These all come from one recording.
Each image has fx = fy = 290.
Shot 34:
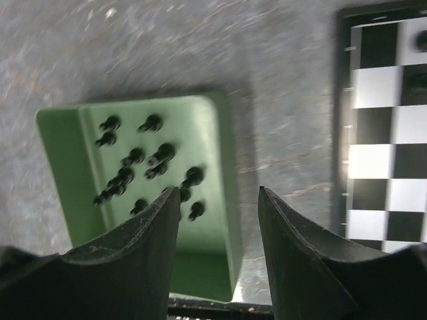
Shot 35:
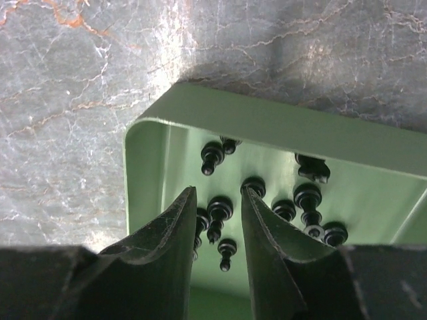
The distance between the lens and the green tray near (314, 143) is 12 cm.
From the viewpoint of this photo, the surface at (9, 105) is 20 cm away.
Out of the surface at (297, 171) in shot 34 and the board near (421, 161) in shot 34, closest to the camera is the board near (421, 161) in shot 34.
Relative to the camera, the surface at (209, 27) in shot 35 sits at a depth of 15 cm.
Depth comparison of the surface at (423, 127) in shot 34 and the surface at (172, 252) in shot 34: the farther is the surface at (423, 127) in shot 34.
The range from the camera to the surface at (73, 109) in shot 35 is 19 cm.
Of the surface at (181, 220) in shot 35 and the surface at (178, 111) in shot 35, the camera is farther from the surface at (178, 111) in shot 35.
